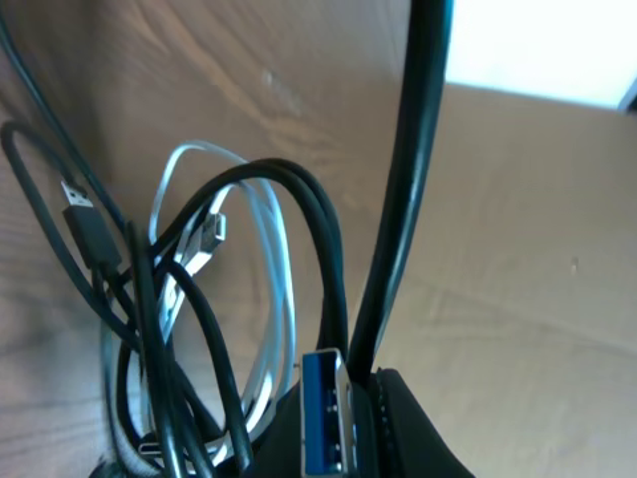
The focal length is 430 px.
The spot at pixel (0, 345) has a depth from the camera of 25 centimeters.
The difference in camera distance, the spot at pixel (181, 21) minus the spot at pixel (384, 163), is -49 centimeters.
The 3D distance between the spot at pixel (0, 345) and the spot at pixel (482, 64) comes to 82 centimeters.
